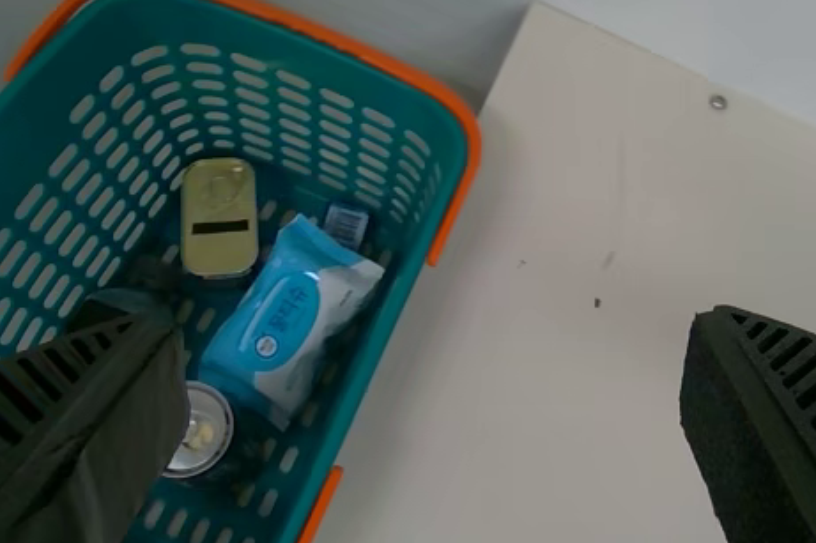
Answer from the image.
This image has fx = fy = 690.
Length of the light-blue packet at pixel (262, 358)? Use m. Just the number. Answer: 0.143
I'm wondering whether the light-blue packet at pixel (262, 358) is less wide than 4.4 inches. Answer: Yes
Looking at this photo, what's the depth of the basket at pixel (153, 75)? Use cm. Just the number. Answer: 48.7
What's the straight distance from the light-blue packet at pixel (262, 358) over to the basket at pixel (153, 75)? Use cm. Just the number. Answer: 21.7
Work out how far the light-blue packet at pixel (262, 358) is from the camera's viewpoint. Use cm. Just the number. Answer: 50.5
